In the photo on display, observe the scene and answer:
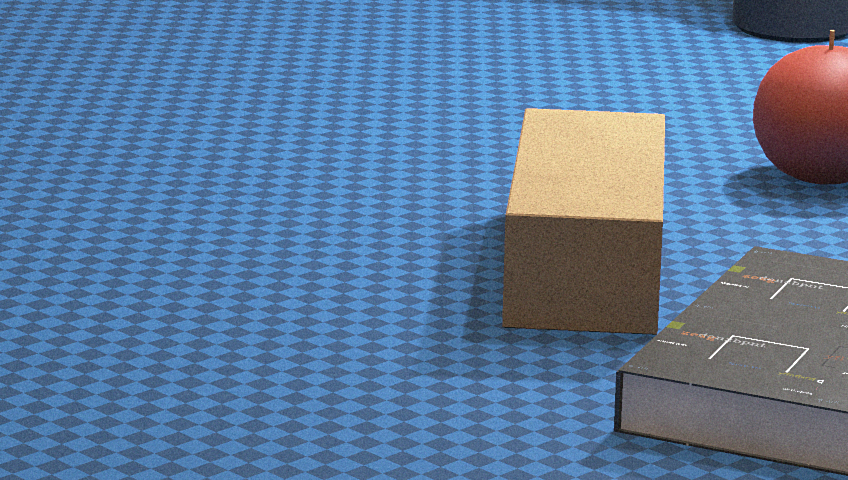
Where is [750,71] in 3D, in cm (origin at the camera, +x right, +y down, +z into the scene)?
(19.8, -10.2, 174.0)

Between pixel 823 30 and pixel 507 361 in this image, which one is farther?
pixel 823 30

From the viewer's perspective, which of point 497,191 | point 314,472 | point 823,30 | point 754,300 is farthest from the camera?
point 823,30

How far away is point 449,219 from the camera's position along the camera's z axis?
1.463m

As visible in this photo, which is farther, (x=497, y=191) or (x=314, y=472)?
(x=497, y=191)

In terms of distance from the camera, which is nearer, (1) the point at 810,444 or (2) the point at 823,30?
(1) the point at 810,444

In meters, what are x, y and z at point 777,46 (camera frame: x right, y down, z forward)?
(0.222, -0.121, 1.797)

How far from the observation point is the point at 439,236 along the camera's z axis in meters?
1.437

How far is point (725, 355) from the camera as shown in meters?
1.210

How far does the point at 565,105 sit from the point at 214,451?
543mm

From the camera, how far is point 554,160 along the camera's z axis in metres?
1.375

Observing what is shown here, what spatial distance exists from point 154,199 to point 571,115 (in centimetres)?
22.1

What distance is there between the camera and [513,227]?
1.299 m

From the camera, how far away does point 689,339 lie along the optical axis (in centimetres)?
122.8

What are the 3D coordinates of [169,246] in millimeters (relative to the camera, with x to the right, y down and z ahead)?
(-126, 3, 1415)

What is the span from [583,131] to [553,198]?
0.110 meters

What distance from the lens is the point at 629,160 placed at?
137.7cm

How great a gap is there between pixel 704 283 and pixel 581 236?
0.105m

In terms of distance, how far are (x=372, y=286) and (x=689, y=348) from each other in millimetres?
203

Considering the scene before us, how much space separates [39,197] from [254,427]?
0.329 m

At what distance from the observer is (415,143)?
158.7cm

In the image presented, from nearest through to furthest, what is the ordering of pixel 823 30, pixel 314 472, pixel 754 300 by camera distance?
1. pixel 314 472
2. pixel 754 300
3. pixel 823 30

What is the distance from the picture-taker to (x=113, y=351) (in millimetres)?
1279
